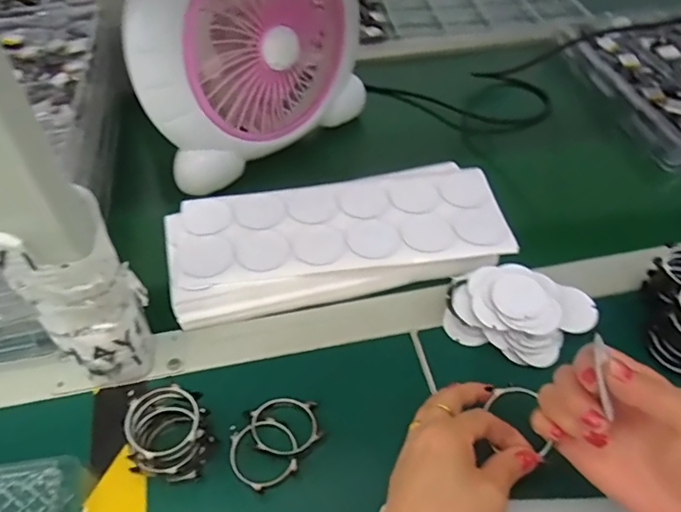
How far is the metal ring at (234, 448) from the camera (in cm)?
36.8
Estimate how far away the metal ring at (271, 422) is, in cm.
37.8
